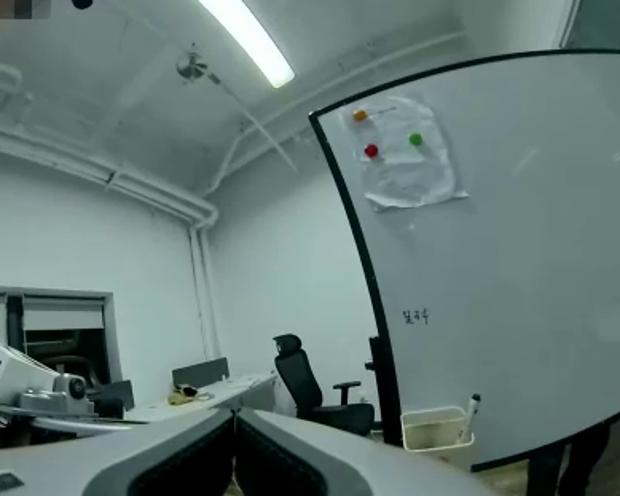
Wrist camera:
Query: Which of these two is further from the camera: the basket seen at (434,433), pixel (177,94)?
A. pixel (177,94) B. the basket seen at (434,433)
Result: A
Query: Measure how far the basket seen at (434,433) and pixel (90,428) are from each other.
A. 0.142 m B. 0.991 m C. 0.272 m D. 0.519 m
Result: D
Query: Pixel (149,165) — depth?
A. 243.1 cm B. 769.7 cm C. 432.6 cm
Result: A
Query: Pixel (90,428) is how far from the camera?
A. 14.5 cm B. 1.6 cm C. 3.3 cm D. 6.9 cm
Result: D
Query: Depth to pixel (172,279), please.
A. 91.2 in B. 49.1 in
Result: A
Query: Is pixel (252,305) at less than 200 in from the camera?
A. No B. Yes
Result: B
